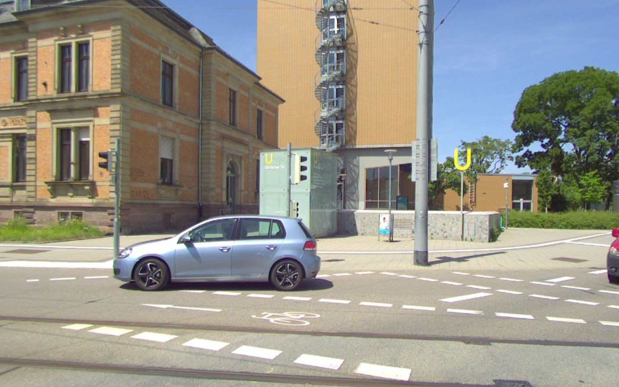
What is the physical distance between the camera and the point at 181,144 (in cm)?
2570

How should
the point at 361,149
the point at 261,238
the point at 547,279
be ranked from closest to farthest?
1. the point at 261,238
2. the point at 547,279
3. the point at 361,149

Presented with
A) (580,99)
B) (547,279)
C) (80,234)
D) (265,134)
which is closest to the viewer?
(547,279)

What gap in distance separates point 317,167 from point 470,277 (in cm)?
1152

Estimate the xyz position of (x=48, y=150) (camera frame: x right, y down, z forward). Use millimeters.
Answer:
(-13224, -2097, 22136)

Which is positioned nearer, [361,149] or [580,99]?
[361,149]

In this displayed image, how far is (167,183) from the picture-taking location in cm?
2476

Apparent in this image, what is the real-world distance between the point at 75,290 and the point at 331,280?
17.1 feet

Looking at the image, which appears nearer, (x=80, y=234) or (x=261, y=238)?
(x=261, y=238)

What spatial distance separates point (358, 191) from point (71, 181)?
29.5 meters

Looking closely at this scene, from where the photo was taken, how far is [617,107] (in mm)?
59251

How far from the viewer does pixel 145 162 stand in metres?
22.6

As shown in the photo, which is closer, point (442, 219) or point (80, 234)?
point (80, 234)

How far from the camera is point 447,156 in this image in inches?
1748

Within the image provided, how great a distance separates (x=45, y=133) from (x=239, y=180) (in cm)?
1238

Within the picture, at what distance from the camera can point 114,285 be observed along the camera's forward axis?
883 cm

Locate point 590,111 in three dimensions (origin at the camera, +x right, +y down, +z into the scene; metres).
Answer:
(34.22, -9.61, 53.79)

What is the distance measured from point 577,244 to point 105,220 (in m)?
22.5

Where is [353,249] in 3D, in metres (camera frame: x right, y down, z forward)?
(1.65, 2.04, 16.54)

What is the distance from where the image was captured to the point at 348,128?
151 ft

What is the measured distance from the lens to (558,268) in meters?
13.0

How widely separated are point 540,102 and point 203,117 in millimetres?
52101

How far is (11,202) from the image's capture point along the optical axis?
2390cm
